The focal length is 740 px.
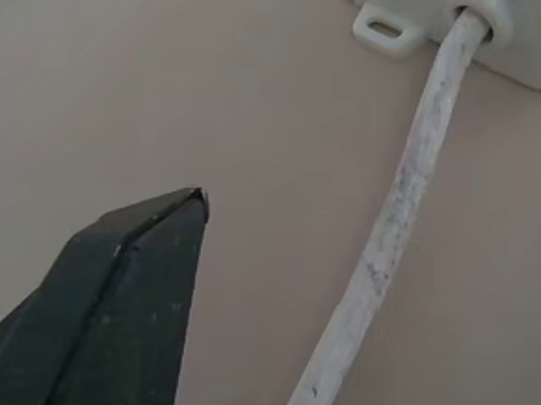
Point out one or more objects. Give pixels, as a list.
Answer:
- cord (378, 270)

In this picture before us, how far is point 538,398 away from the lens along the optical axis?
94 mm

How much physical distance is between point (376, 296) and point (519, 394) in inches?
0.95

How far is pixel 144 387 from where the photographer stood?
7.9 cm

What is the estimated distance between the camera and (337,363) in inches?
3.92

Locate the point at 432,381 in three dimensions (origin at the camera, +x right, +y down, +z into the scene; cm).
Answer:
(2.2, 2.5, 10.0)

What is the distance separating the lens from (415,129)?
0.126 m

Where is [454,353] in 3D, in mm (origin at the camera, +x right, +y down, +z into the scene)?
(26, 22, 103)

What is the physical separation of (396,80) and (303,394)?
72 mm

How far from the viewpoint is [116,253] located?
76 millimetres

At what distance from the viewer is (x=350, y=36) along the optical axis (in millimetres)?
154

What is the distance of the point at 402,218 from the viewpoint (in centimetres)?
11.5

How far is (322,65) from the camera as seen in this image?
0.151 meters
